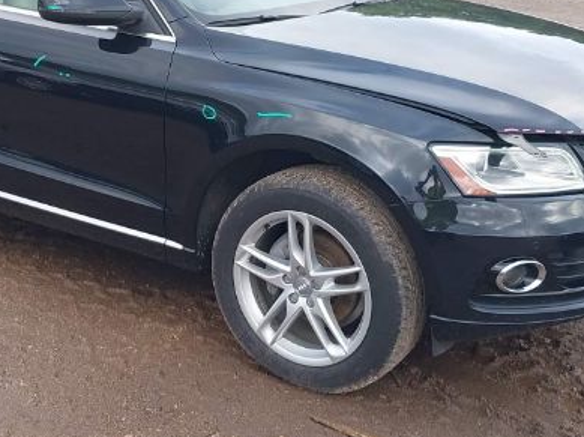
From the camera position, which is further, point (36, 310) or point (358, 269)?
point (36, 310)

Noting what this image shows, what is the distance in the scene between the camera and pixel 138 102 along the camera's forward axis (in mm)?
4010

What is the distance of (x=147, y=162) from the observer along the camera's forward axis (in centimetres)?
406

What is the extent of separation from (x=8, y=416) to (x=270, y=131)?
4.38 feet

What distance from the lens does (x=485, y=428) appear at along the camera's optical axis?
3674mm

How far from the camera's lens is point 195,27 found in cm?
398

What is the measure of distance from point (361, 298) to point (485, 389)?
0.61 meters

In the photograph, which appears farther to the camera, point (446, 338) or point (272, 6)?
point (272, 6)

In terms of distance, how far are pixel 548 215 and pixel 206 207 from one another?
1273 mm

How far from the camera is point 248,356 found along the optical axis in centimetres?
411

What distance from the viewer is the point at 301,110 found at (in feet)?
11.9

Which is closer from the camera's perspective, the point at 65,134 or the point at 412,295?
the point at 412,295

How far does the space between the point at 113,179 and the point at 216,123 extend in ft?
1.98

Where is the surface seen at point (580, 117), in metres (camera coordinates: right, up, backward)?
(0.99, 0.34, -3.61)

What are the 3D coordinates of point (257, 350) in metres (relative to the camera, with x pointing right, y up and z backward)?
(-0.13, -0.48, -3.93)

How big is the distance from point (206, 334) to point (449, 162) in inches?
53.9

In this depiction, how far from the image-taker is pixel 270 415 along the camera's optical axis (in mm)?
3720

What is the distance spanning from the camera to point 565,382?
3.98 m

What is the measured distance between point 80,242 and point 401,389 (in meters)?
1.96

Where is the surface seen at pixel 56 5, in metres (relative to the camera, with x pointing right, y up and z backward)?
(-0.89, 0.81, -3.91)

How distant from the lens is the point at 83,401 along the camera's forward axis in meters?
3.78
